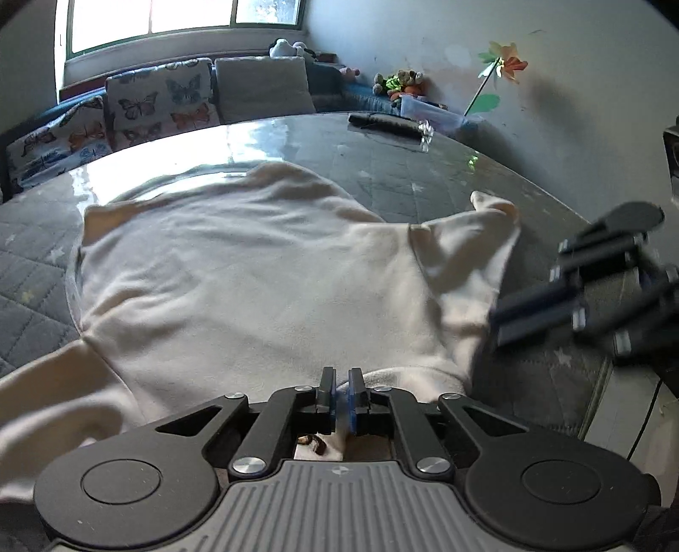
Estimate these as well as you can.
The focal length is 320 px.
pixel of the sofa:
[161, 102]
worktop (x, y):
[382, 170]
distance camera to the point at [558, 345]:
9 inches
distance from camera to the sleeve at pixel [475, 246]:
12 inches
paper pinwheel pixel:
[505, 64]
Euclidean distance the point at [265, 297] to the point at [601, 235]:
9 inches
